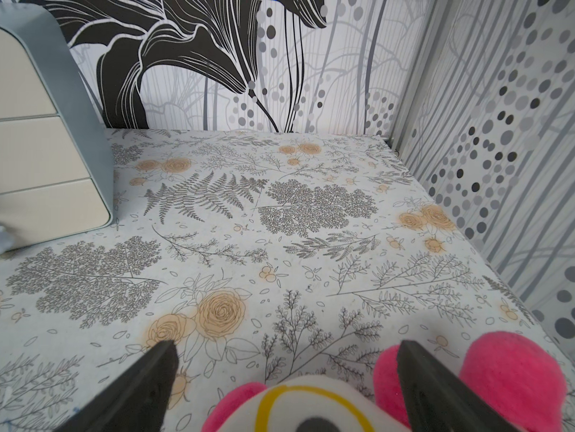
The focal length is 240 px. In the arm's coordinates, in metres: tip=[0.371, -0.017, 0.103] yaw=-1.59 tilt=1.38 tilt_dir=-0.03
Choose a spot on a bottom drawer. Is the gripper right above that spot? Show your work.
Bottom drawer: pixel (44, 213)
Where the gripper would land: (279, 427)
Offset right in the image ≈ -0.221 m
Offset up in the image ≈ 0.129 m
Image right, in the arm's axes = (cos(yaw), sin(yaw)) = (cos(-1.59), sin(-1.59)) = (-0.019, -1.000)
Image up, in the arm's axes = (-sin(yaw), cos(yaw)) = (1.000, -0.019)
Move = offset right * image right + offset up * image up = -0.221 * (-0.019, -1.000) + 0.129 * (1.000, -0.019) = (0.133, 0.219) m
Goal = tip + move = (0.371, -0.017) + (0.133, 0.219) = (0.504, 0.202) m
Distance to move = sqrt(0.133^2 + 0.219^2) = 0.256 m
Lined up (within 0.02 m)? 0.256 >= 0.02, so no
